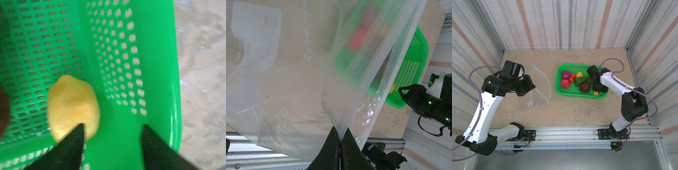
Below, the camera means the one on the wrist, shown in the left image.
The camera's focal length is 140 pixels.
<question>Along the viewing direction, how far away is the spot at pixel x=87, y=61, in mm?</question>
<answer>159 millimetres</answer>
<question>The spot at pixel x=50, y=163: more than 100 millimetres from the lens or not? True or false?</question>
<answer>False</answer>
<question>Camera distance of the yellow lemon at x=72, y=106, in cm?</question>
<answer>12.5 centimetres</answer>
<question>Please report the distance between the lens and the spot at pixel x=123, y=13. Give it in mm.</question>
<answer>93 millimetres</answer>
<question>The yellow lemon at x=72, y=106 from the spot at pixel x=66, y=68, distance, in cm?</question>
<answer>5.0 centimetres</answer>
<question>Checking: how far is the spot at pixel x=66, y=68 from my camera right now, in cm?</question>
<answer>15.5 centimetres</answer>
